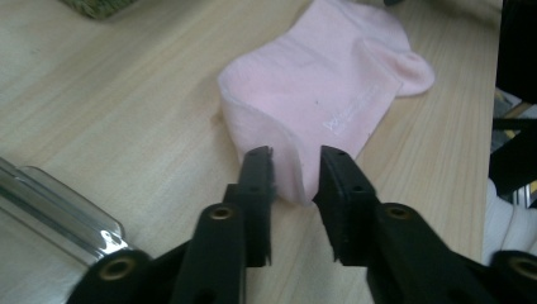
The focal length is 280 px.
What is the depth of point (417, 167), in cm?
15.5
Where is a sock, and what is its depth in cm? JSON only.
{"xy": [329, 82], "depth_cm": 16.0}
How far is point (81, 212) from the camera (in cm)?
9.7
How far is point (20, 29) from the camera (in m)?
0.123
